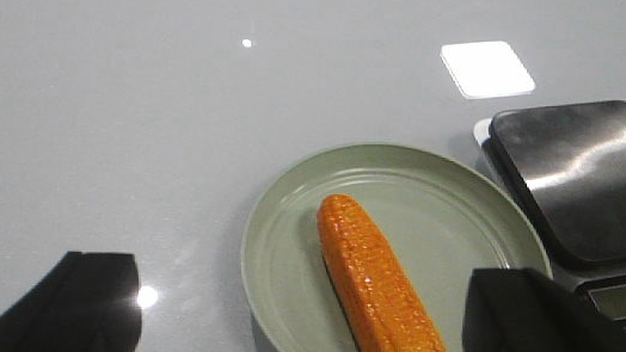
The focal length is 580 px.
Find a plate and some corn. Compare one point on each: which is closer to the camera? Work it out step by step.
Plate: at (448, 222), depth ≈ 41.8 cm
Corn: at (396, 334), depth ≈ 31.9 cm
Compare the depths: 31.9 < 41.8
Answer: corn
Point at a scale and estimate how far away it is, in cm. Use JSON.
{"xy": [591, 171], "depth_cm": 42.1}
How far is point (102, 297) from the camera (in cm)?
9.3
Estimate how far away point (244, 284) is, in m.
0.345
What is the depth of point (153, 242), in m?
0.399
